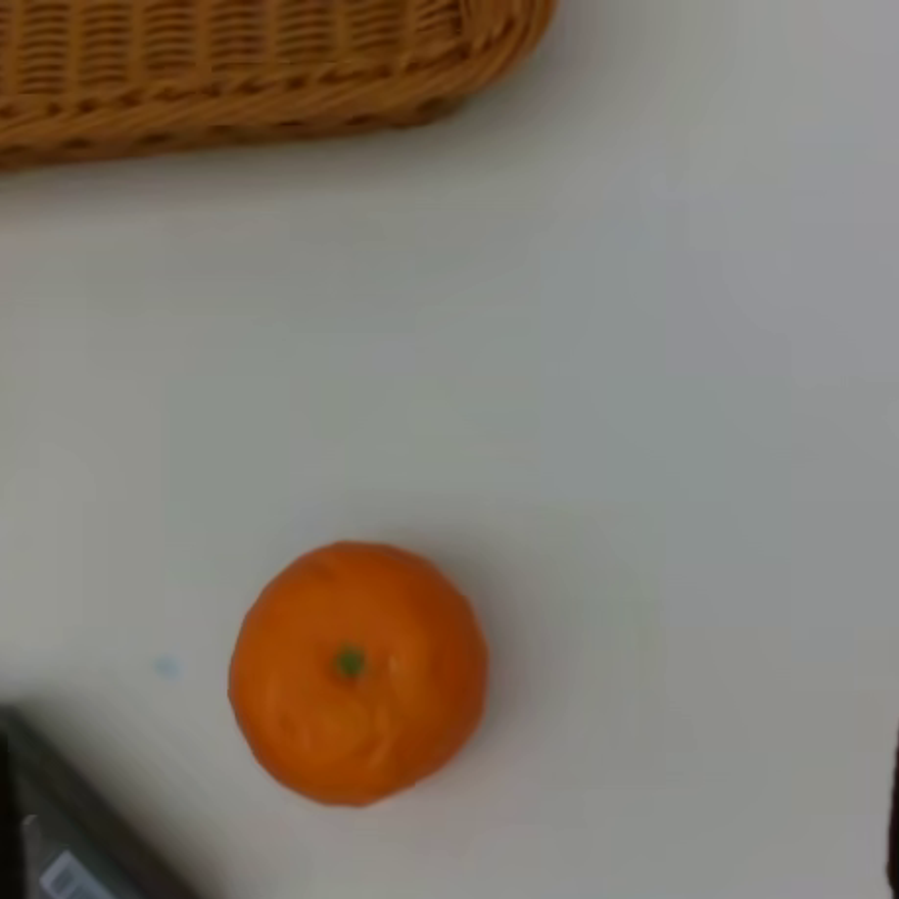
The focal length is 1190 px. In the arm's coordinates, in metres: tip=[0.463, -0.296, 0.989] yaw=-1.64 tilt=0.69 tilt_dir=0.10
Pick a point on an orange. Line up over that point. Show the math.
Orange: at (359, 672)
Where the gripper would land: (515, 798)
Error right in the image ≈ -0.039 m
Error up in the image ≈ 0.032 m
Image right, in the arm's axes = (cos(yaw), sin(yaw)) = (cos(-1.64), sin(-1.64)) = (-0.069, -0.998)
Image up, in the arm's axes = (-sin(yaw), cos(yaw)) = (0.998, -0.069)
Move = error right × image right + error up × image up = -0.039 × (-0.069, -0.998) + 0.032 × (0.998, -0.069) = (0.035, 0.037) m
New position = tip + move = (0.463, -0.296) + (0.035, 0.037) = (0.498, -0.259) m
Distance to move = √(0.035² + 0.037²) = 0.051 m
Lined up before moving (within 0.02 m)? 0.051 ≥ 0.02, so no
